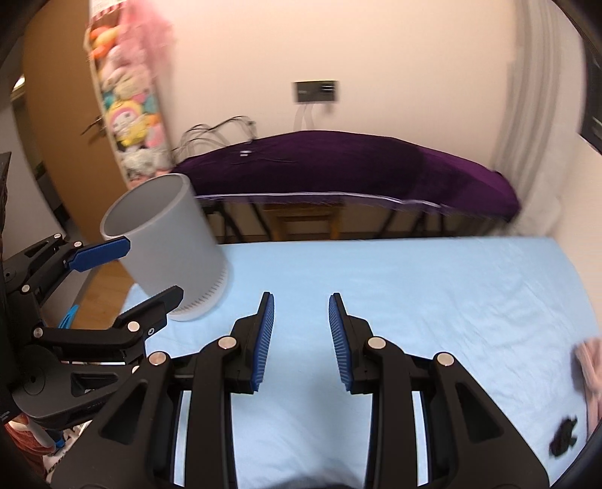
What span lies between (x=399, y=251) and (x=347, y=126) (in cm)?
57.7

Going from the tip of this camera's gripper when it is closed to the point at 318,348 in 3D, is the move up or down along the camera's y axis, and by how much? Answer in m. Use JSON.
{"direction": "down", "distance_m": 0.184}

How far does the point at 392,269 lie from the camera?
1.883 feet

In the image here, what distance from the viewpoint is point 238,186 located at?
0.78 metres

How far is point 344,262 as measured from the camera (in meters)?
0.61

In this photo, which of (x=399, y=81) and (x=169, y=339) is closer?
(x=169, y=339)

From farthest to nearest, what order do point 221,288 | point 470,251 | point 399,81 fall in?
point 399,81, point 470,251, point 221,288

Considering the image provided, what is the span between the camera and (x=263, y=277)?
0.59 metres

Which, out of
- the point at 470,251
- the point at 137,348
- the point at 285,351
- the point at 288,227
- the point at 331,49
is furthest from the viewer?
the point at 288,227

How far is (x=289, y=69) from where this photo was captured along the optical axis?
0.72m

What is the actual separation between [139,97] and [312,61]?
0.69 metres

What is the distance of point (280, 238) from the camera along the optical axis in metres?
1.07

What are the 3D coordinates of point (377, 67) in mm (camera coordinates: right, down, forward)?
(301, -687, 682)

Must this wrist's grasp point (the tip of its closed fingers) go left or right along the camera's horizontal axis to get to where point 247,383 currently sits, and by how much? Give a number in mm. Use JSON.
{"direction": "left", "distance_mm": 18}

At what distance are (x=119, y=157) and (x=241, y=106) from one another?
1.865 ft

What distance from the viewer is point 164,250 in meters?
0.37

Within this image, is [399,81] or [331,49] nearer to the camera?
[331,49]

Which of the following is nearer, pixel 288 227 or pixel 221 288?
pixel 221 288

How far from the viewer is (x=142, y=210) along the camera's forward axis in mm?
486

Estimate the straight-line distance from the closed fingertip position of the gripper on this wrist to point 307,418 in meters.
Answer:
0.36

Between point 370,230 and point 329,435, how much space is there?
43.64 inches

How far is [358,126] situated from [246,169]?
0.50 metres

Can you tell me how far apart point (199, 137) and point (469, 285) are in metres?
1.19

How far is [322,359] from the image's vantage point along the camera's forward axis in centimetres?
42.7

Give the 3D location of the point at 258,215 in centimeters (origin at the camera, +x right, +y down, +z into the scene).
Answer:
(-22.1, -14.0, 119.0)

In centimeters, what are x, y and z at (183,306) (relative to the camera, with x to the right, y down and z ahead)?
(-26.9, 14.6, 46.9)

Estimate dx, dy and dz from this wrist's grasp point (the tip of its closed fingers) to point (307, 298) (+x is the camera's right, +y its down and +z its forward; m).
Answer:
(0.014, 0.095, 0.409)
